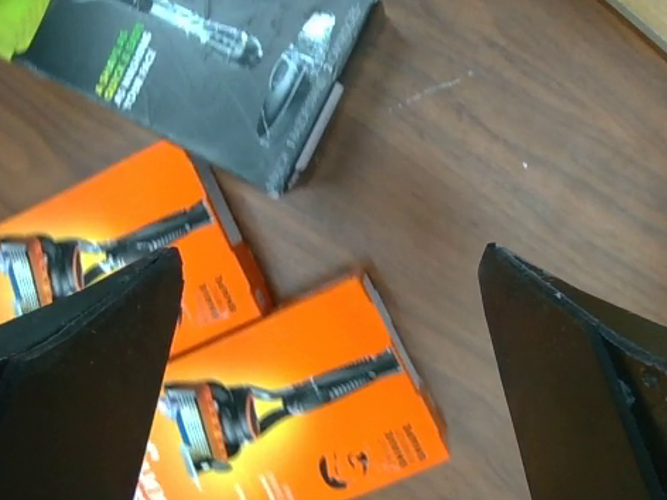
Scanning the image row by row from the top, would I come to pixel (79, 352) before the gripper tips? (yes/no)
no
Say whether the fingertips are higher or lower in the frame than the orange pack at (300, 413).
higher
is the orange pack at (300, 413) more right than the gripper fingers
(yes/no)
no
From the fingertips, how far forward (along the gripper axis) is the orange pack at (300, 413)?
0.009m
